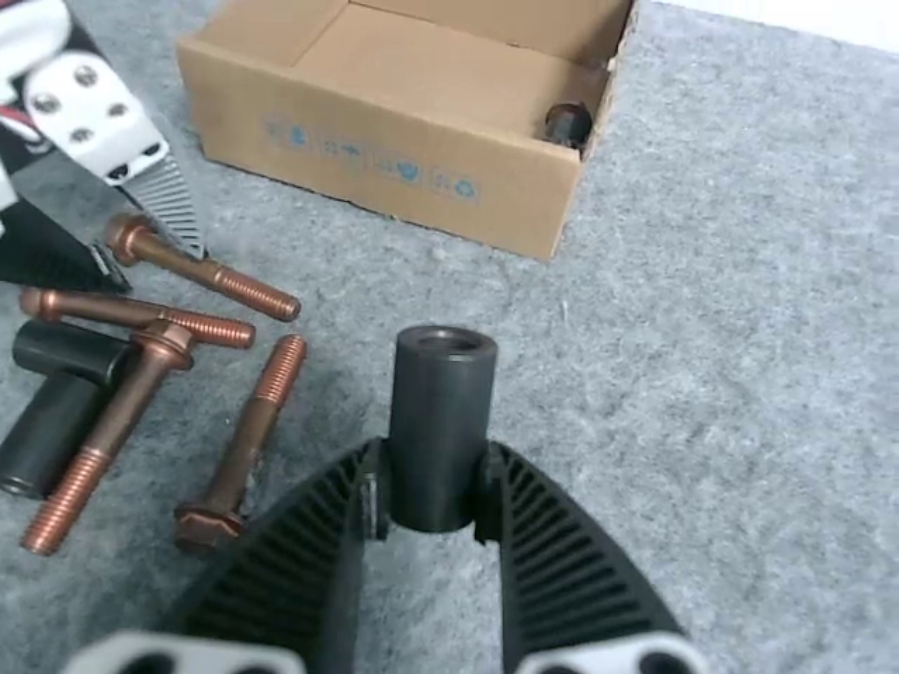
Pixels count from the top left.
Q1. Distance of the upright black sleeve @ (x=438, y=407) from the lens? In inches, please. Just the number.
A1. 4.6

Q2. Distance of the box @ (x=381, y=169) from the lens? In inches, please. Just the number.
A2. 9.3

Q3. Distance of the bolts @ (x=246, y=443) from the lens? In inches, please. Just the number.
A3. 7.3

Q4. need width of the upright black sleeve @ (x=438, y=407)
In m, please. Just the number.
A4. 0.019

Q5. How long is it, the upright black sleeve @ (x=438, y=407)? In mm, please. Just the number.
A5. 41

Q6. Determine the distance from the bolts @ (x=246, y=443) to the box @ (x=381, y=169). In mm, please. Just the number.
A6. 111

